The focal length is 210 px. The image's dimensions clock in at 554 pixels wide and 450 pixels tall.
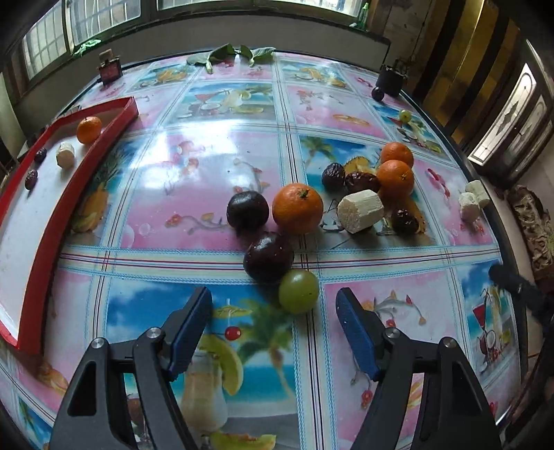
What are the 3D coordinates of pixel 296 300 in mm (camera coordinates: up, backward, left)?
(-35, -110, -12)

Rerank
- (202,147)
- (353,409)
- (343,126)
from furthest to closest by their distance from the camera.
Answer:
(343,126), (202,147), (353,409)

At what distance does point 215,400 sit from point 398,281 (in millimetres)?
148

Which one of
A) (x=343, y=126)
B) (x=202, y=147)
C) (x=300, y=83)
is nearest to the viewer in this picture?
(x=202, y=147)

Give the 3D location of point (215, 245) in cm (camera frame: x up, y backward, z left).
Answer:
(-0.8, -13.7, 3.9)

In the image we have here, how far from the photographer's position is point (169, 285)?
0.120 metres

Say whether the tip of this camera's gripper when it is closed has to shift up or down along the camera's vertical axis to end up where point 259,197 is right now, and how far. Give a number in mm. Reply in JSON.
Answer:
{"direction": "up", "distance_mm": 58}

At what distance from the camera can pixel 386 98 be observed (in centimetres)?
31.8

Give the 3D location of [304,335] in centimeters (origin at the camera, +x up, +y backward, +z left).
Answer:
(-6.1, -11.6, -1.8)

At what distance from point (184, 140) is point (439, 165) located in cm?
33.0

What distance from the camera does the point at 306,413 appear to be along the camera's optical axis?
9.1cm

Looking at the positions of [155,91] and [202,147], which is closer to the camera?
[202,147]

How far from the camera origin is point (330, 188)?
6.51 inches

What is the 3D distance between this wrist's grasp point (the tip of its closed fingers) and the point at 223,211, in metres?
0.065

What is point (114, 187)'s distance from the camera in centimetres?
15.0

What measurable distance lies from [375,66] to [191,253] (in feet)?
4.805

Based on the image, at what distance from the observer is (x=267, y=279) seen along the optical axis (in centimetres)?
12.1

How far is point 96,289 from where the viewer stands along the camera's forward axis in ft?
0.356

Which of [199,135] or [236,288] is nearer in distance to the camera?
[236,288]

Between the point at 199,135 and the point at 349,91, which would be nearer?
the point at 199,135

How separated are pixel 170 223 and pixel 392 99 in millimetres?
457

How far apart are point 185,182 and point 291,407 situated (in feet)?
0.581

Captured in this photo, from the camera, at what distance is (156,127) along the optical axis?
193 mm

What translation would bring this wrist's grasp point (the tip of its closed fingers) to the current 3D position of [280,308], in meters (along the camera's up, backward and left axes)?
(-0.010, 0.008, -0.004)

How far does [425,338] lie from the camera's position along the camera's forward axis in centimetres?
11.8

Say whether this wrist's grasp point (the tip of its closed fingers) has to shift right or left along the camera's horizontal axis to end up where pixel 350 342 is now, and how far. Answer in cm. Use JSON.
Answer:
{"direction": "right", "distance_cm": 3.7}

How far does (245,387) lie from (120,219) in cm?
14.9
